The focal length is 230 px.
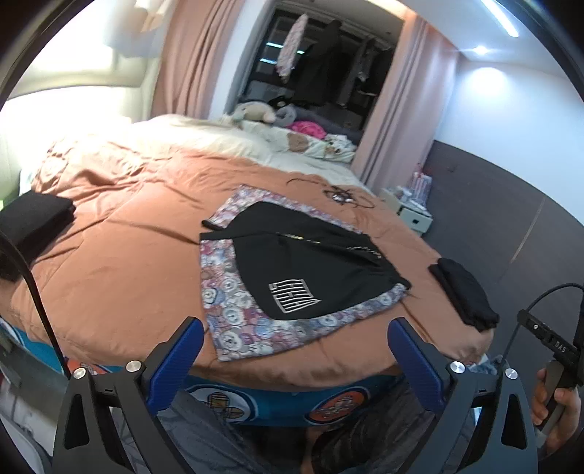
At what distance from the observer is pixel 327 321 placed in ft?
1.23

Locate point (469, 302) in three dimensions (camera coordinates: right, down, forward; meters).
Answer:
(0.551, 0.160, 0.545)

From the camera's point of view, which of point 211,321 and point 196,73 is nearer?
point 211,321

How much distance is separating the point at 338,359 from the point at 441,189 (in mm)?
1964

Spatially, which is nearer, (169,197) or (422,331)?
(422,331)

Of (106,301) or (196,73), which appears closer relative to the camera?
(106,301)

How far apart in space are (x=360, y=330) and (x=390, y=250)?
1.437 ft

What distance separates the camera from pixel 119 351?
0.707ft

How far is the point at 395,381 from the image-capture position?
1.438 feet

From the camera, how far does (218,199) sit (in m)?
0.67

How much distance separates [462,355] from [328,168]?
4.498ft

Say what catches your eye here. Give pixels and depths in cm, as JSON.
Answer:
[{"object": "white square logo", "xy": [294, 296], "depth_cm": 40.9}, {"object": "patterned bear-print cloth", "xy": [233, 313], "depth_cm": 33.8}, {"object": "brown bedspread", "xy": [120, 262], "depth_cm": 33.5}]

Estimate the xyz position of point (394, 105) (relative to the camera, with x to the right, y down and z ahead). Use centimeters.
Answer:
(84.0, -121.6, 146.6)

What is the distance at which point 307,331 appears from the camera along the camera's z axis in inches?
13.54

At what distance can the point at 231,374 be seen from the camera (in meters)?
0.28

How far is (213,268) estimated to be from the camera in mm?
407

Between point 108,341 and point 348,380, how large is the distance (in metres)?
0.37

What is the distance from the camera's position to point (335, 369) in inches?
12.72
